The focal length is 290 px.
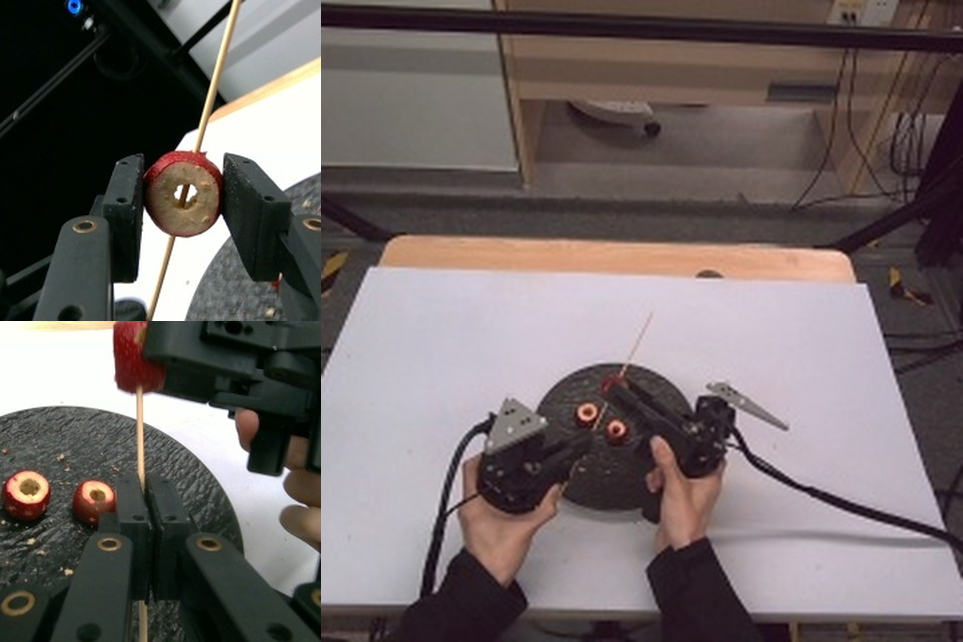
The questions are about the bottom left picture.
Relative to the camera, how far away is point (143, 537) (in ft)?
0.260

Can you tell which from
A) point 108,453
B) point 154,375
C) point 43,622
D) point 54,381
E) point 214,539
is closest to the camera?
point 43,622

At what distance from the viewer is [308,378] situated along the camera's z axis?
0.106 meters

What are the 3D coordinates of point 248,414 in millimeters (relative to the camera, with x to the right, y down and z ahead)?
(44, -35, 160)

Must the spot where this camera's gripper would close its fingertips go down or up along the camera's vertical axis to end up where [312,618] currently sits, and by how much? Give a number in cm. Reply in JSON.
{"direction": "down", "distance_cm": 1.8}

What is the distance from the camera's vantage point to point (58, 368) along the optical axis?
325 mm

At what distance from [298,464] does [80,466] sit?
0.145 meters

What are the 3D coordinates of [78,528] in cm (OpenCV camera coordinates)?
(-5.4, 3.1, 18.4)

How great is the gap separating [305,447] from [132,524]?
11.3 centimetres

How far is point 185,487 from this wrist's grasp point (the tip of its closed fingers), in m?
0.126

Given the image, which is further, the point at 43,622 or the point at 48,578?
the point at 48,578

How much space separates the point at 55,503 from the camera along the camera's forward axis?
0.190m

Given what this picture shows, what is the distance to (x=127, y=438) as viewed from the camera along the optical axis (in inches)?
9.97

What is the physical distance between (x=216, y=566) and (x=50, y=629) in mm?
37

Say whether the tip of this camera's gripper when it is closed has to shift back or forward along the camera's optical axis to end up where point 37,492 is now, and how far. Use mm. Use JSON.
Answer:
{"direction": "forward", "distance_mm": 57}

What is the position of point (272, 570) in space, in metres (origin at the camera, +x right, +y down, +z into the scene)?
(0.081, 0.066, 0.230)

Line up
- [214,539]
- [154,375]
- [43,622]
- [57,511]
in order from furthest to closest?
[57,511]
[154,375]
[214,539]
[43,622]

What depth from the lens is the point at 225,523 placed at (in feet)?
0.710

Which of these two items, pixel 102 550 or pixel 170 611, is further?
pixel 170 611

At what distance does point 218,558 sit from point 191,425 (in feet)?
0.906

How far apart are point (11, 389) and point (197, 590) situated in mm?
283

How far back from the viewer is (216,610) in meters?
0.058

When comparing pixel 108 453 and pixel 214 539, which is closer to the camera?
pixel 214 539

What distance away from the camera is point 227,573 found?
0.064m

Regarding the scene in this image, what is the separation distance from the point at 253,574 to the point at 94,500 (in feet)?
0.437

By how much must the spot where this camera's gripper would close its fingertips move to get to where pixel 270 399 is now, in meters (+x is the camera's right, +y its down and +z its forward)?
(0.063, -0.048, 0.040)

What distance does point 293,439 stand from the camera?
16.1 centimetres
